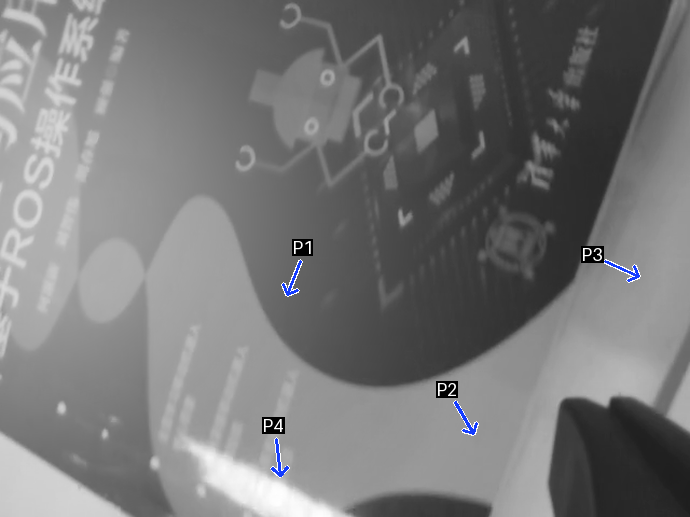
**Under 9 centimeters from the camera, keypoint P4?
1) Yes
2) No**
2

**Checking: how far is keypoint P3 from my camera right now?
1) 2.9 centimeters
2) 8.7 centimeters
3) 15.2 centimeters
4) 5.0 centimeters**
3

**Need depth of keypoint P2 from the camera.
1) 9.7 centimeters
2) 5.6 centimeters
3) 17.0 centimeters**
3

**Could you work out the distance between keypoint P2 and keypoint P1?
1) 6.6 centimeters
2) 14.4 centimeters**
1

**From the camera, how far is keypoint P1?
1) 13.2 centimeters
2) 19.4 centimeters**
2

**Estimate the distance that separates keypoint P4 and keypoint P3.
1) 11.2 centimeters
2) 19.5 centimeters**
1

